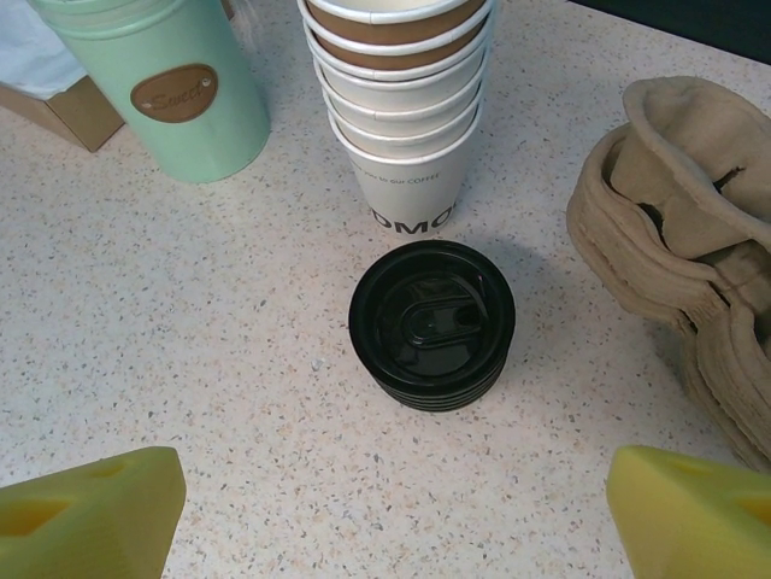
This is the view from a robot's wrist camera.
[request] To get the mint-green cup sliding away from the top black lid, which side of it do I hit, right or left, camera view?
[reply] Right
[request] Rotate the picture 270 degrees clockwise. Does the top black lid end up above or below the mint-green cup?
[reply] Above
